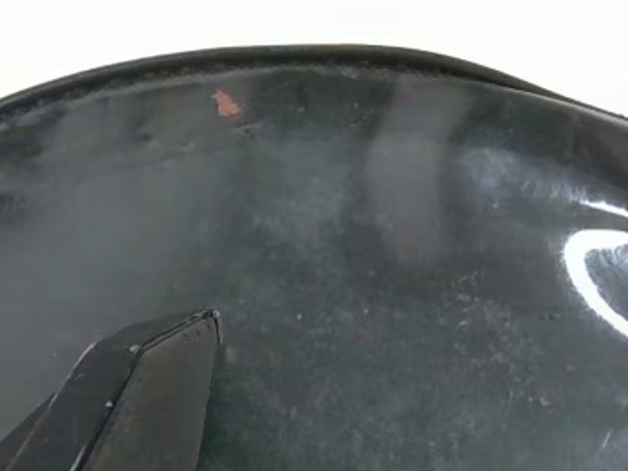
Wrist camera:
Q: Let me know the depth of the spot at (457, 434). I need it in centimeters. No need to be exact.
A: 10 centimeters
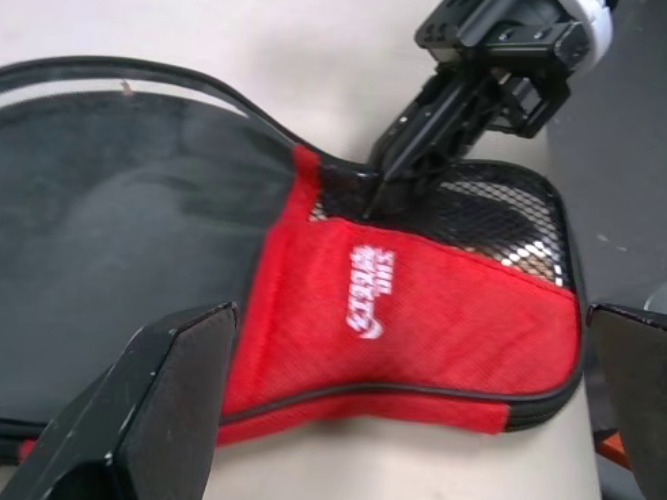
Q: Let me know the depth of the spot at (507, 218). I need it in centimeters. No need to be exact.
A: 24 centimeters
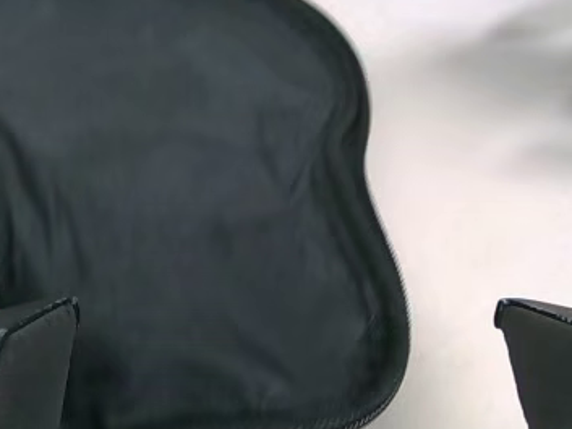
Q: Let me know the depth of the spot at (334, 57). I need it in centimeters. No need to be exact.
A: 26 centimeters
